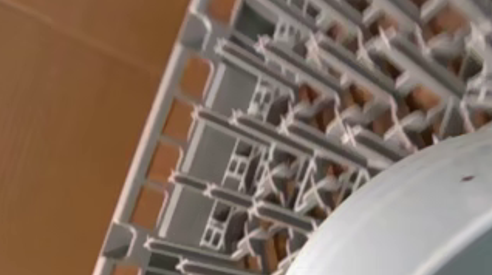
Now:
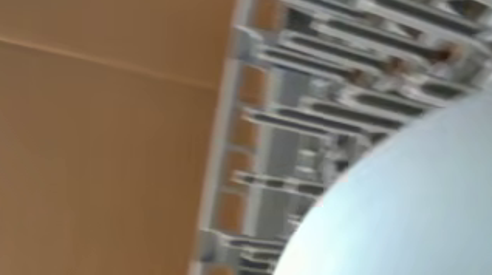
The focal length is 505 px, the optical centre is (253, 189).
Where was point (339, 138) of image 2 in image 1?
[281, 154]
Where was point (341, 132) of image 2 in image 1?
[285, 148]
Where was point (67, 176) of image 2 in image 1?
out of view
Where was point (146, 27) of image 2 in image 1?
out of view
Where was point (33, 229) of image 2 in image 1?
out of view
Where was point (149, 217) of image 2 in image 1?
[34, 190]
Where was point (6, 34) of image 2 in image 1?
out of view
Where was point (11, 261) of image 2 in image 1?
out of view
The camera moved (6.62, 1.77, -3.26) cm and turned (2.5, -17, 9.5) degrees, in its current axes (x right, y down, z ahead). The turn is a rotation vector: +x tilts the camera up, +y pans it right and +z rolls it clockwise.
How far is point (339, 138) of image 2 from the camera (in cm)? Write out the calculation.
Match in image 1: (281, 154)
Lens distortion: small
Corrected for the turn = (281, 154) rotated by (-2.5, 17, -9.5) degrees = (433, 157)
Disparity in x = 433 − 339 = 94 px
Pixels from centre = 433 − 253 = 180 px
Depth = (focal length × move right − pixels from centre × move ahead) ÷ disparity = (505 × 6.62 − 180 × (-3.26)) ÷ 94 = (3343.1 − (-586.8)) ÷ 94 = 3929.9 ÷ 94 = 41.8 cm
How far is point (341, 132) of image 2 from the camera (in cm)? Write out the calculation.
Match in image 1: (285, 148)
Lens distortion: small
Corrected for the turn = (285, 148) rotated by (-2.5, 17, -9.5) degrees = (436, 150)
Disparity in x = 436 − 341 = 95 px
Pixels from centre = 436 − 253 = 183 px
Depth = (focal length × move right − pixels from centre × move ahead) ÷ disparity = (505 × 6.62 − 183 × (-3.26)) ÷ 95 = (3343.1 − (-596.58)) ÷ 95 = 3939.68 ÷ 95 = 41.5 cm
